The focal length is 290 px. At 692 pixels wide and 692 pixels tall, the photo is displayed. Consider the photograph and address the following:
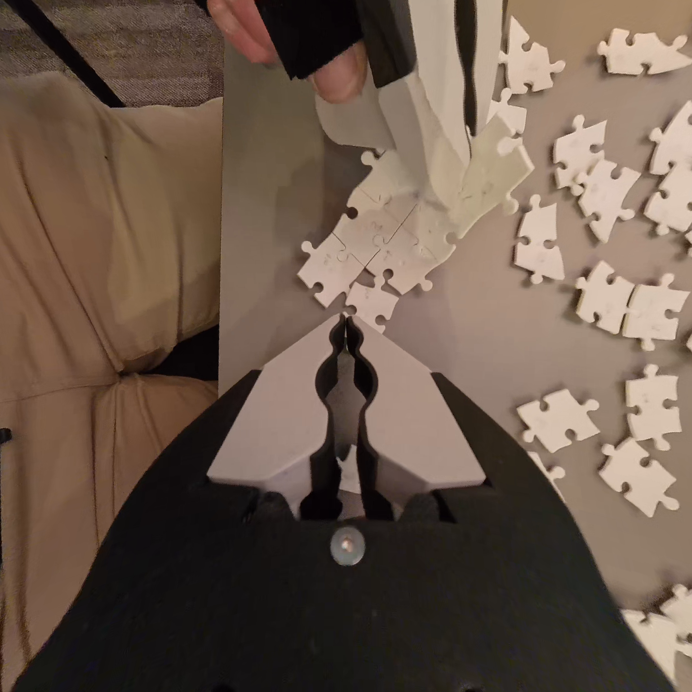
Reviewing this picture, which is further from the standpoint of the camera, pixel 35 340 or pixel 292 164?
pixel 35 340

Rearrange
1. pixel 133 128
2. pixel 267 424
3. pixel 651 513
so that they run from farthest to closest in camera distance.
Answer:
1. pixel 133 128
2. pixel 651 513
3. pixel 267 424

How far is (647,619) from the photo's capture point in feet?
0.466

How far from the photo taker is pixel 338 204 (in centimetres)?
16.1

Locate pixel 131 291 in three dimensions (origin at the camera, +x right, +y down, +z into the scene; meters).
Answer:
(-0.167, -0.043, 0.226)

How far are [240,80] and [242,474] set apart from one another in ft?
0.691

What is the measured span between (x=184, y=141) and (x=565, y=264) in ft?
0.934

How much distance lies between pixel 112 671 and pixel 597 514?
198mm

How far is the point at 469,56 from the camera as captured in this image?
10.1 cm

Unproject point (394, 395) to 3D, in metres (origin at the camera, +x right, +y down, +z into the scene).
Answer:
(0.015, 0.015, 0.086)

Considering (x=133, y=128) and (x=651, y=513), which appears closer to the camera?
(x=651, y=513)

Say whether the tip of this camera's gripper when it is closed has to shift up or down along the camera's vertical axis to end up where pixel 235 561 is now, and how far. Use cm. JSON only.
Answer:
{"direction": "down", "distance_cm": 5.0}

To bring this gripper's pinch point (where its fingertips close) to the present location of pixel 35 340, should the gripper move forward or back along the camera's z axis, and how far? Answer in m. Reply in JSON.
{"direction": "forward", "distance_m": 0.036}

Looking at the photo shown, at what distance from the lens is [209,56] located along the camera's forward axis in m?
0.927

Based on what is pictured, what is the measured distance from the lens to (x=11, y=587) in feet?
0.540

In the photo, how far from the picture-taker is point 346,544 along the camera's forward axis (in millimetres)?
52

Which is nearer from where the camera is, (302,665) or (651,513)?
(302,665)

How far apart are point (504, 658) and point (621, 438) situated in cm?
16.5

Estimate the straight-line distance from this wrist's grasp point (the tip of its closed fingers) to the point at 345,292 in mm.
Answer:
15

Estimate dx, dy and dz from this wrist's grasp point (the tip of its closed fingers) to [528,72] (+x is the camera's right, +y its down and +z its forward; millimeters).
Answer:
(100, -135, 7)

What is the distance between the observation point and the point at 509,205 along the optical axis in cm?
11.4

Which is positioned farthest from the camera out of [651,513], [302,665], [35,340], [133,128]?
[133,128]

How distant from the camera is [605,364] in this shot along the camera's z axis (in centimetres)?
15.2

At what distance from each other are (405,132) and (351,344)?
81mm

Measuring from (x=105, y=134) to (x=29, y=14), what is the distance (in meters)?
0.472

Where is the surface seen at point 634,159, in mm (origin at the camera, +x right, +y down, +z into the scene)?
(157, -101, 157)

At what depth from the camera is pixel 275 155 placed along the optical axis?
163 mm
